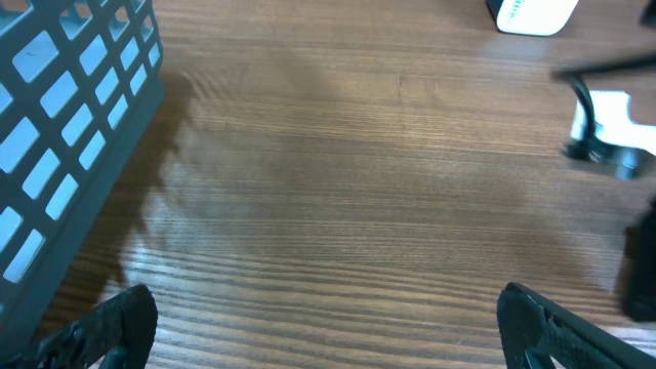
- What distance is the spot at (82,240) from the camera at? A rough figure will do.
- 9 in
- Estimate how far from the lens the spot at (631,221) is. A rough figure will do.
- 11 in
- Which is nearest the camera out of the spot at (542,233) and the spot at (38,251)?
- The spot at (38,251)
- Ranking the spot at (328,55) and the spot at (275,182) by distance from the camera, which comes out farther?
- The spot at (328,55)
